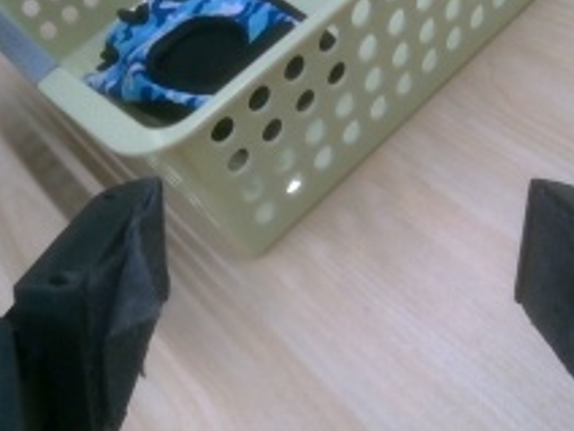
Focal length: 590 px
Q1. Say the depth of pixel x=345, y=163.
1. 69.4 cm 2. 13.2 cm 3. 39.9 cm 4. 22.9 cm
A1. 4.

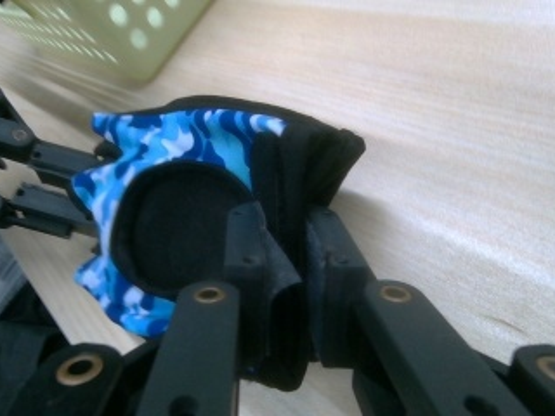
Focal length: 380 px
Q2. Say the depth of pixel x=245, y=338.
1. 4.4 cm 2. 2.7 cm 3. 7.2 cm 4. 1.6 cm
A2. 3.

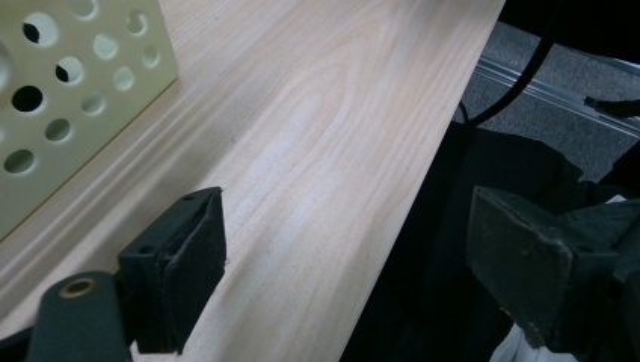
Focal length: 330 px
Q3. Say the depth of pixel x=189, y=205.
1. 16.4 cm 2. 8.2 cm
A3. 2.

